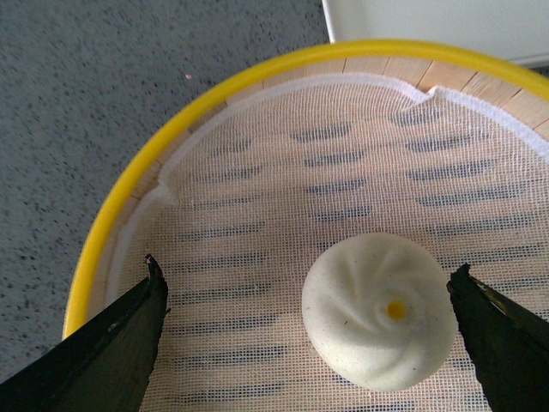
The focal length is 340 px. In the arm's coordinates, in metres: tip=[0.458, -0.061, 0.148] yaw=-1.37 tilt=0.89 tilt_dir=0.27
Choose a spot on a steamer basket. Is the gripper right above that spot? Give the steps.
Steamer basket: at (414, 141)
Where the gripper would land: (302, 293)
Gap right in the image ≈ 0.052 m
Gap up in the image ≈ 0.071 m
Image right, in the arm's axes = (cos(yaw), sin(yaw)) = (cos(-1.37), sin(-1.37)) = (0.199, -0.980)
Image up, in the arm's axes = (-sin(yaw), cos(yaw)) = (0.980, 0.199)
Move = gap right × image right + gap up × image up = 0.052 × (0.199, -0.980) + 0.071 × (0.980, 0.199) = (0.080, -0.037) m
Goal = tip + move = (0.458, -0.061) + (0.080, -0.037) = (0.538, -0.098) m
Length of the move = √(0.080² + (-0.037)²) = 0.088 m
Lined up (within 0.02 m)? 0.088 ≥ 0.02, so no
